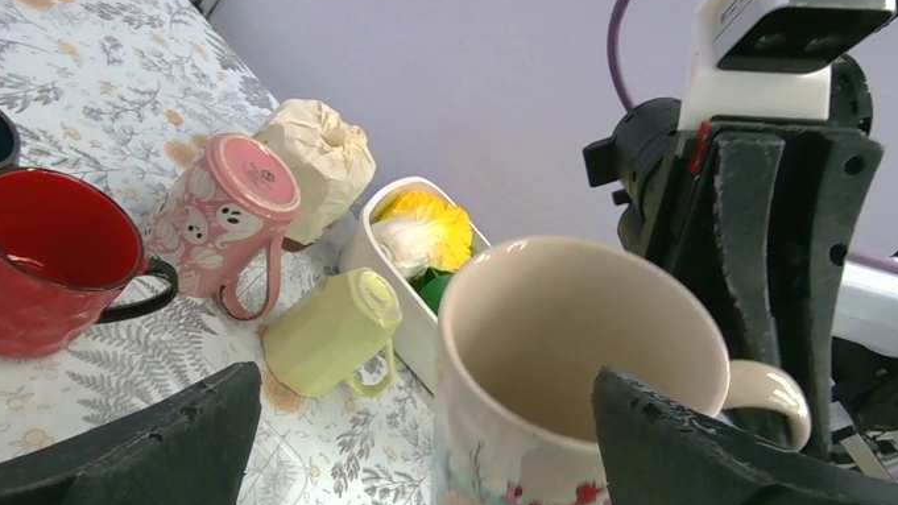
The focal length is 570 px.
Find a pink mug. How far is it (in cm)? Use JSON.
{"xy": [231, 206], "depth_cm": 41.8}
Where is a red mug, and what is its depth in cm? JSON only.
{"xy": [44, 255], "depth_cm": 37.6}
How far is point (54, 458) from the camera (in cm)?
8.3
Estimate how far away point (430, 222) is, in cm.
69.8
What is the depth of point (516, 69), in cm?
75.6
